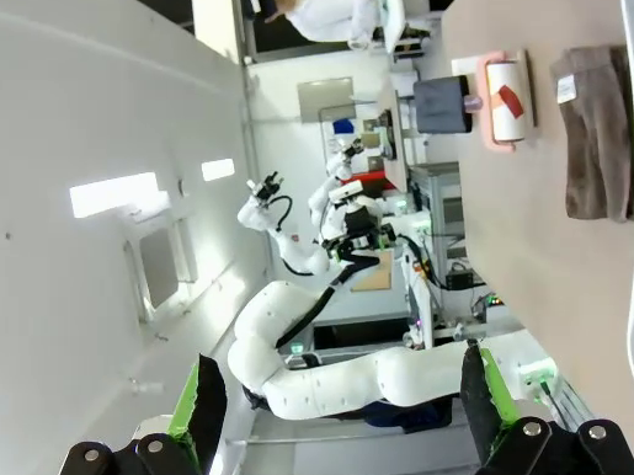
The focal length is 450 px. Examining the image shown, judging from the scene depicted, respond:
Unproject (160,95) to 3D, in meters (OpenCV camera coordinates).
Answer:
(-1.281, -1.155, 3.403)

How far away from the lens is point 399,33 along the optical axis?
1690mm

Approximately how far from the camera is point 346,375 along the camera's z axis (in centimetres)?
88.1

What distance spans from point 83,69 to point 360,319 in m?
4.515

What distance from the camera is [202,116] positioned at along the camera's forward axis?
13.945ft

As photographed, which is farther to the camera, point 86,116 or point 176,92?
point 176,92

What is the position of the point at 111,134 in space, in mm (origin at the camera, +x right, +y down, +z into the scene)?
(-1327, -656, 2645)

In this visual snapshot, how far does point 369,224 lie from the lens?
983 millimetres

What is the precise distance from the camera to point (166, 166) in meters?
3.425

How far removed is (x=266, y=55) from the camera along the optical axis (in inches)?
219.05

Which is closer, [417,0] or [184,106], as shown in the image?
[417,0]

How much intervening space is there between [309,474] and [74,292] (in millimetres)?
2713

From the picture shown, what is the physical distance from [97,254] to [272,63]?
4.045 metres

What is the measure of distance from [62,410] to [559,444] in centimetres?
229.9

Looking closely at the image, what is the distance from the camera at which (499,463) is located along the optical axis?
8.0cm

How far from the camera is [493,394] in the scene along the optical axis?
0.105 metres

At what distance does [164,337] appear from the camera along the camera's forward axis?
3010 mm

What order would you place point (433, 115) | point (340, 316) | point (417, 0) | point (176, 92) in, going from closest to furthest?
point (433, 115) → point (417, 0) → point (176, 92) → point (340, 316)

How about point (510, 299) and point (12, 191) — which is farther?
point (12, 191)

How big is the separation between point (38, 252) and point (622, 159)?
2.231 meters

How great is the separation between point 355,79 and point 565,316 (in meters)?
5.526

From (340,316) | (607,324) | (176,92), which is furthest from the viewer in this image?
(340,316)

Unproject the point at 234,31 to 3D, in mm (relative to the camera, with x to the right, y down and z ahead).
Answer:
(-1018, -2516, 5051)
